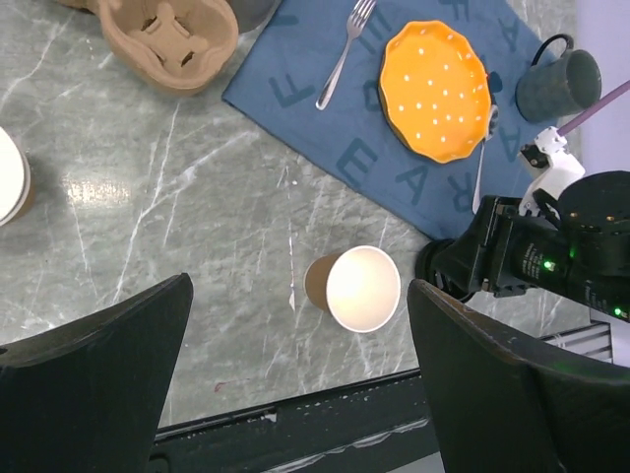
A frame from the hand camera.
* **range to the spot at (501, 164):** 612 millimeters
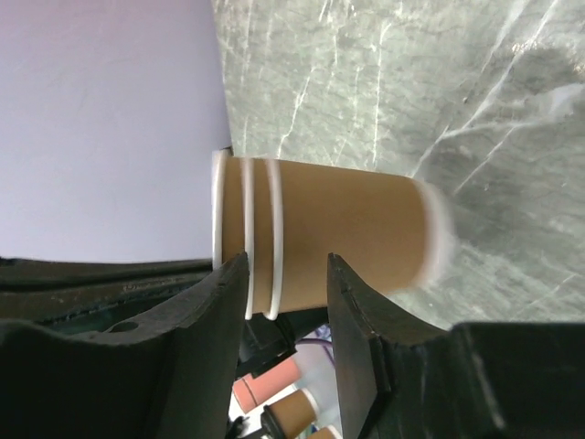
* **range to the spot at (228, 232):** 150 millimeters
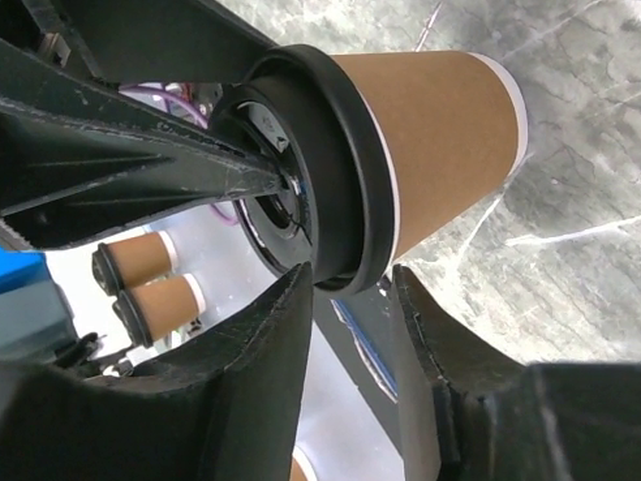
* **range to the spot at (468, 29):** 211 millimeters
